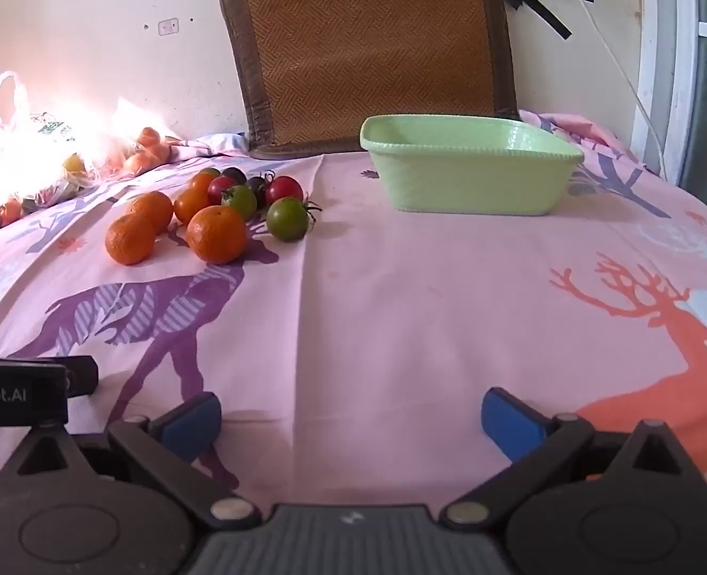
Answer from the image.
Operator: What's the depth of the spot at pixel column 667, row 338 in this frame (cm)?
Robot: around 16.7 centimeters
Operator: what is distance of the spot at pixel column 639, row 125 to the camera
(Unit: cm)
Robot: around 51.0 centimeters
Operator: How far do you reckon the spot at pixel column 91, row 191 is from the spot at pixel column 165, row 167 (cm)?
Robot: around 11.5 centimeters
Operator: Judging from the image, how far is the spot at pixel column 639, row 125 from the spot at pixel column 661, row 119 (cm)?
Robot: around 4.6 centimeters
Operator: What's the camera's distance to the spot at pixel column 91, row 191 (cm)?
Robot: around 45.2 centimeters
Operator: Between the spot at pixel column 661, row 119 and the spot at pixel column 130, row 245, which is further from where the shot was taken?
Robot: the spot at pixel column 661, row 119
Operator: distance camera the spot at pixel column 165, row 167
(Unit: cm)
Robot: around 50.8 centimeters
